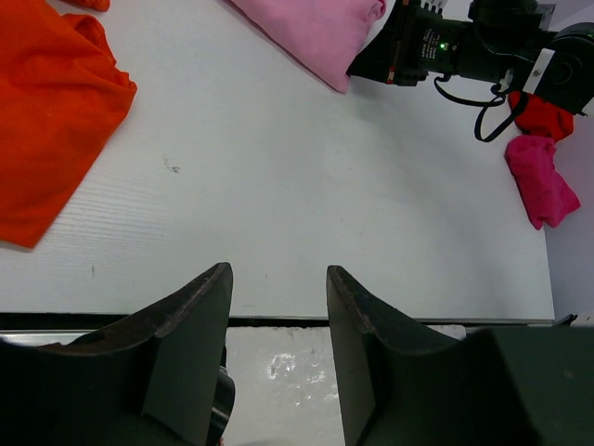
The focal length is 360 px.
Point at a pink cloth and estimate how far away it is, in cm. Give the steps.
Position in the image: (548, 195)
Opposite edges: (523, 135), (559, 222)
Size in the image = sqrt((559 - 523)**2 + (222 - 135)**2) = 94 px
Real size ~ 19.9 cm
Depth = focal length * real size / size in the image = 360 * 19.9 / 94 = 76.2 cm
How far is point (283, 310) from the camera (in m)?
0.393
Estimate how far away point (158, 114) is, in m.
0.350
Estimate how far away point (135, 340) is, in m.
0.072
